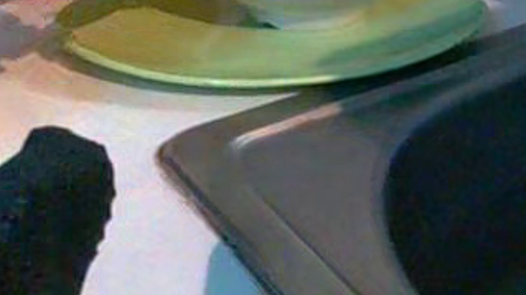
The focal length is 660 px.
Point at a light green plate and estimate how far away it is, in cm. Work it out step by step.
Location: (154, 23)
Edges: (58, 19), (472, 32)
Span in the image = sqrt((472 - 58)^2 + (32 - 19)^2) = 414 px
Physical span: about 22.1 cm
Depth = focal length * physical span / span in the image = 660 * 22.1 / 414 = 35.2 cm
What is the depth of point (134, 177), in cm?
25.4
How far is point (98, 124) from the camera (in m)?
0.289
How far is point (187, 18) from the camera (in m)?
0.366
